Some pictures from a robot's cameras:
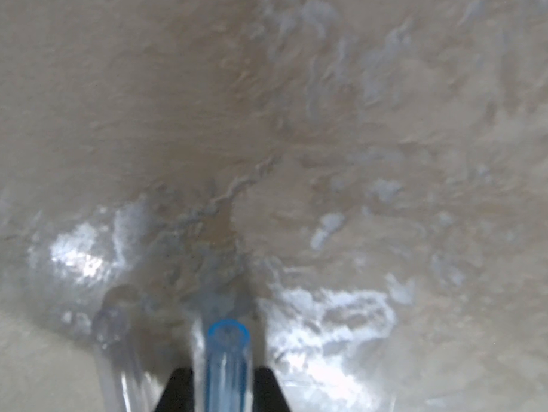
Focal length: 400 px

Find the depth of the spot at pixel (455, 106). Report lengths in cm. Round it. 8
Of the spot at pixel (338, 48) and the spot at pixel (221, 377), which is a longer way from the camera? spot at pixel (221, 377)
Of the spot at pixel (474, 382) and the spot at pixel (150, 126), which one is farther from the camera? spot at pixel (474, 382)
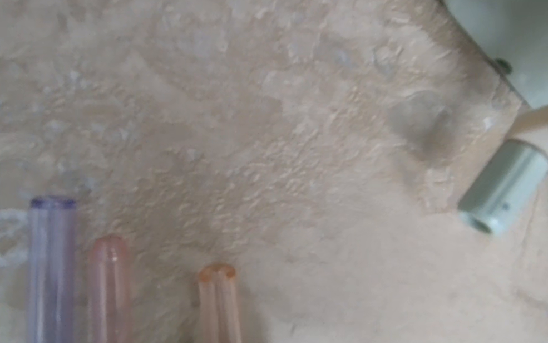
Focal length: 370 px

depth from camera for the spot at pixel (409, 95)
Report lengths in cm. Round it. 10
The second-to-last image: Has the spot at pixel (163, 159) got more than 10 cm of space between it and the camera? No.
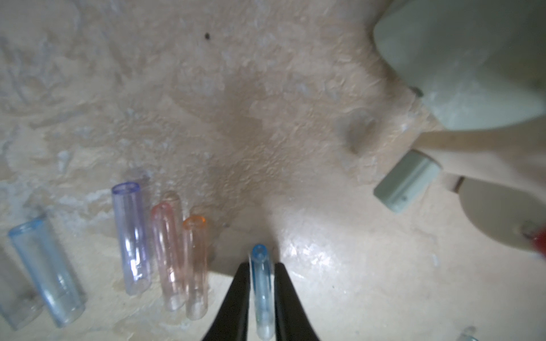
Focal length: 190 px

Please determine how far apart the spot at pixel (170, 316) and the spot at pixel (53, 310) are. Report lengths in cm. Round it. 5
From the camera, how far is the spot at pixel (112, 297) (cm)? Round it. 9
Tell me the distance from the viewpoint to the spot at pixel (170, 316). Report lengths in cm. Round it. 10
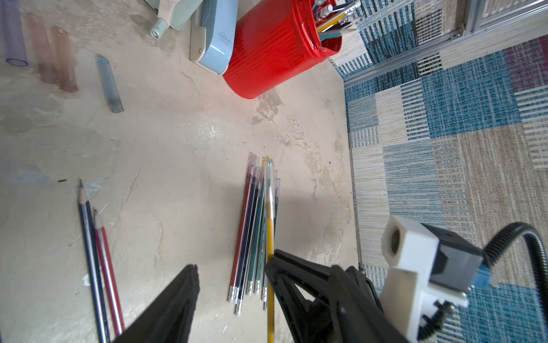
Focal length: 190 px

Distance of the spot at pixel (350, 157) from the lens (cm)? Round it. 77
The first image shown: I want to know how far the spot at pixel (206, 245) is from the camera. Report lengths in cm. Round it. 9
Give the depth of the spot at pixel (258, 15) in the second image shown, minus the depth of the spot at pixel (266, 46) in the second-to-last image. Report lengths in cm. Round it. 3
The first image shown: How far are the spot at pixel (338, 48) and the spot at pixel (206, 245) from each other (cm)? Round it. 5
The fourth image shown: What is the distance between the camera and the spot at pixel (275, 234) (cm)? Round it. 34
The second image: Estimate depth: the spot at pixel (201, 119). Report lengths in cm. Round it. 9
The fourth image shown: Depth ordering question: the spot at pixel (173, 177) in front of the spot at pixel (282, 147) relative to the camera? Yes.
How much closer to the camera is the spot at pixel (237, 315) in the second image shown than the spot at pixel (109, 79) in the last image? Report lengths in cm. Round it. 9
